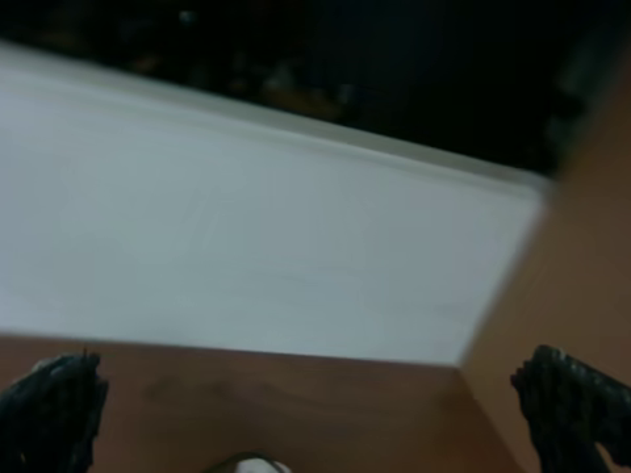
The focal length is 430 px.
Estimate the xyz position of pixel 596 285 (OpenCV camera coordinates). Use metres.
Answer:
(0.379, 0.067, 0.586)

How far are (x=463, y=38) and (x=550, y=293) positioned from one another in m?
0.390

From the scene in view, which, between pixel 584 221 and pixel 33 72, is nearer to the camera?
pixel 33 72

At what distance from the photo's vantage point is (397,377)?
75.0 cm

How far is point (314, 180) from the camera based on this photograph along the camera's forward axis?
57.7 centimetres

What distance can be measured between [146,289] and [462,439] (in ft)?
1.736

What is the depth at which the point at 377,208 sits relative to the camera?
622 mm

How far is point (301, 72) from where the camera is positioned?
1.754ft

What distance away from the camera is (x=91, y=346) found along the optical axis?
2.017 feet

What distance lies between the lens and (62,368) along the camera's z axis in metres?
0.081

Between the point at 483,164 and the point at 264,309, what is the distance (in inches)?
15.52

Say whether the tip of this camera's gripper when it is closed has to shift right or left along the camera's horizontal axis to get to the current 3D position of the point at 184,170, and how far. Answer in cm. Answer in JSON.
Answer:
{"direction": "left", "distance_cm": 16.0}

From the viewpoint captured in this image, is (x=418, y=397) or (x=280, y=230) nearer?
(x=280, y=230)

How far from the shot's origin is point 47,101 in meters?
0.456

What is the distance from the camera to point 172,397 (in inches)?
22.85

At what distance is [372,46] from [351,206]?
21.1 cm

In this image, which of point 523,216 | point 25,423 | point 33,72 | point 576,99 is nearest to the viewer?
point 25,423

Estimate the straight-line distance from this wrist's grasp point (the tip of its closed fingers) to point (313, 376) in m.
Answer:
0.630

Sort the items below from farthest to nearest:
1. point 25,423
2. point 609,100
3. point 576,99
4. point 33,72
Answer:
point 576,99 → point 609,100 → point 33,72 → point 25,423

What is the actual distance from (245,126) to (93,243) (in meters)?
0.249

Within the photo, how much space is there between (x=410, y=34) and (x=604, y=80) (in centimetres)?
28.9

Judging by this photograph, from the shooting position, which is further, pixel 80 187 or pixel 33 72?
pixel 80 187

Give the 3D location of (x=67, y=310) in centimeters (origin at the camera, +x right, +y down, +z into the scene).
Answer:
(-34.6, 10.4, 58.2)

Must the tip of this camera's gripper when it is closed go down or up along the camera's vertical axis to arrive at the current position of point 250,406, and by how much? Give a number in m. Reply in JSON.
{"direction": "down", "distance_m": 0.208}

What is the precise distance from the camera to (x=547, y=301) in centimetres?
65.5

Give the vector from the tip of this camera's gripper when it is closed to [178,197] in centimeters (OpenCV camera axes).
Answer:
(-17.3, -8.4, 44.7)

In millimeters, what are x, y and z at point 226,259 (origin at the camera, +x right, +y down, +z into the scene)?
(-126, 33, 603)
